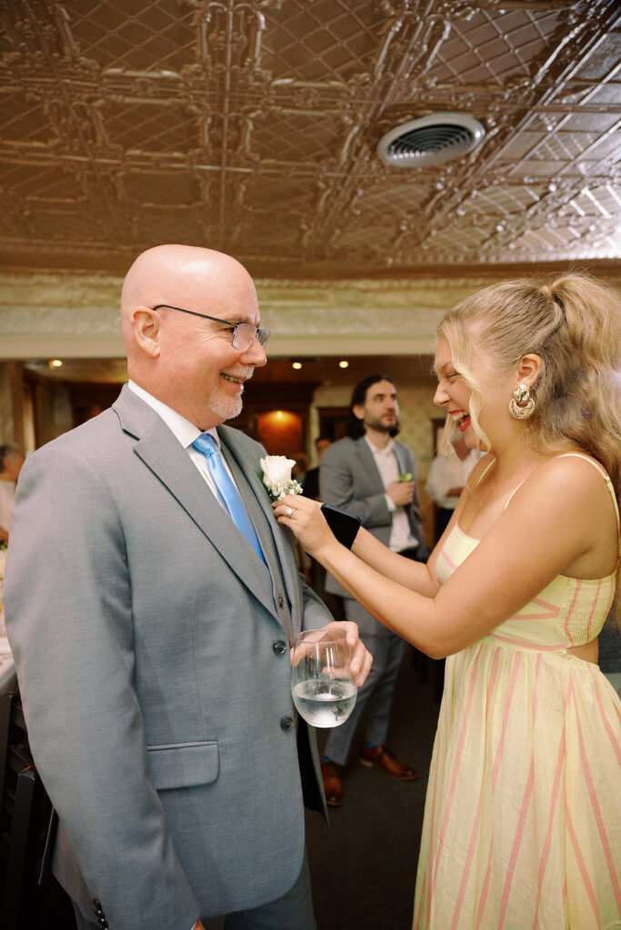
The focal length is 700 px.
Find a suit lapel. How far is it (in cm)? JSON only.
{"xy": [191, 492], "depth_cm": 94.0}
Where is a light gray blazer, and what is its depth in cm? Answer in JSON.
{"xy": [365, 492], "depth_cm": 233.2}
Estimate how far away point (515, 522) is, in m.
1.000
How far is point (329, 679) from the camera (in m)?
0.972
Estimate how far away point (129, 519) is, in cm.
88.0
